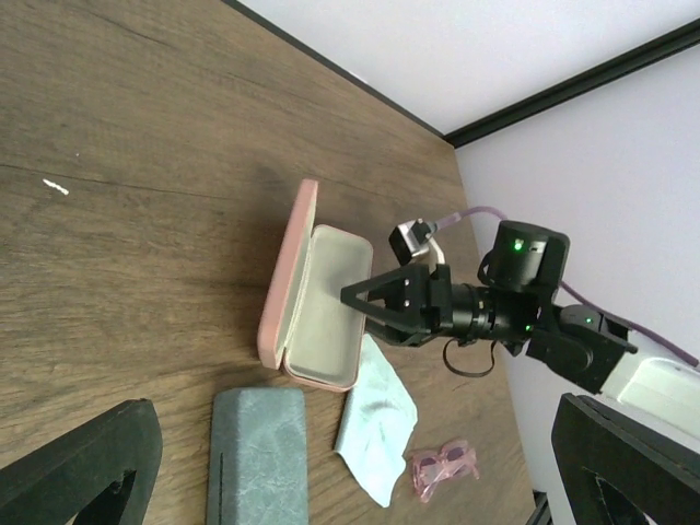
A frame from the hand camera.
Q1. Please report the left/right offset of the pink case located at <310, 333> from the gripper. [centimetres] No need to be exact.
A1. left: 4 cm

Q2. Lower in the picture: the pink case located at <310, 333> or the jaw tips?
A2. the jaw tips

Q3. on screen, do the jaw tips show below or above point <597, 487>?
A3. above

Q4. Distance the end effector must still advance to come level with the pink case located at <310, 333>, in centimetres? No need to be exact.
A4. 27 cm

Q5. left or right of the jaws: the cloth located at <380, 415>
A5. right

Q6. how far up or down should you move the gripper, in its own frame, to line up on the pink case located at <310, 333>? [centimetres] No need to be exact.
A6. down: 15 cm

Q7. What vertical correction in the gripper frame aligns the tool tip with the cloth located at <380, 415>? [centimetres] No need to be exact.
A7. down: 27 cm

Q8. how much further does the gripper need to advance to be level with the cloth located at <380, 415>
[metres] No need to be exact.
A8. 0.29 m

